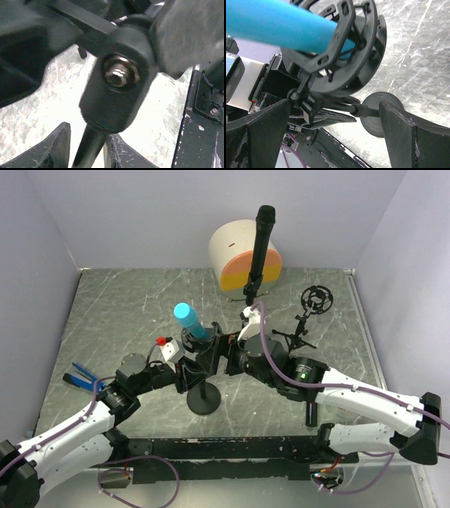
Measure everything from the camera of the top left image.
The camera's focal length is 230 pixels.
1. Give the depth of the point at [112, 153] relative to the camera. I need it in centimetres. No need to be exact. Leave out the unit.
9
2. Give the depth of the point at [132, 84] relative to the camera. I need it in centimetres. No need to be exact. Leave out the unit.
6
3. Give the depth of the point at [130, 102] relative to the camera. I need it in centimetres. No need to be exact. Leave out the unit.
7
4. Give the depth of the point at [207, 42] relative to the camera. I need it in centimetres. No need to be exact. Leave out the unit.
6
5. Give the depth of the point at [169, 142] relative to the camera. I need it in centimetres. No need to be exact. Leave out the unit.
38
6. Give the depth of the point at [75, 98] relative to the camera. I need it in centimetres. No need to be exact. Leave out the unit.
38
